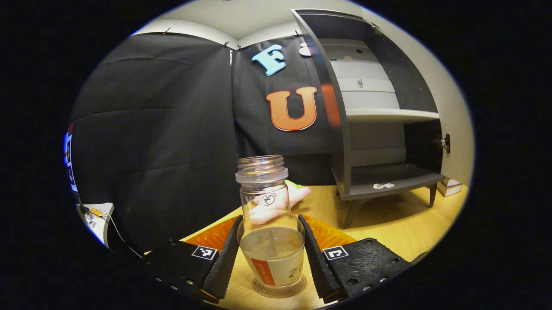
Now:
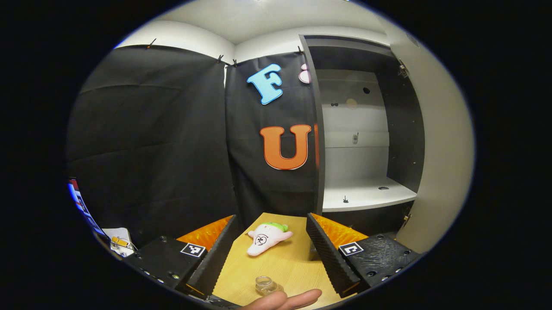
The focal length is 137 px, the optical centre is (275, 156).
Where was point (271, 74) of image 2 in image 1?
[274, 51]
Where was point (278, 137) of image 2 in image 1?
[285, 100]
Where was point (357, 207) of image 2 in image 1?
[383, 112]
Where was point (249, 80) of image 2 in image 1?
[253, 58]
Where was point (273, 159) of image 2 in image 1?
[281, 121]
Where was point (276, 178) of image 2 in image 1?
[284, 141]
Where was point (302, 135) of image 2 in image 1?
[309, 95]
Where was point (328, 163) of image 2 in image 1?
hidden
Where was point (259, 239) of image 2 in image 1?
[266, 199]
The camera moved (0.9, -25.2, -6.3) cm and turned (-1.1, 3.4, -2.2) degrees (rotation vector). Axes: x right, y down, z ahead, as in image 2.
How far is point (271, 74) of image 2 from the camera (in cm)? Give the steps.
In image 1: (274, 51)
Lens distortion: too large to triangulate
Depth by eye ≈ 77.6 cm
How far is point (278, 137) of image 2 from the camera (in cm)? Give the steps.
In image 1: (285, 100)
Lens distortion: too large to triangulate
Depth by eye ≈ 78.3 cm
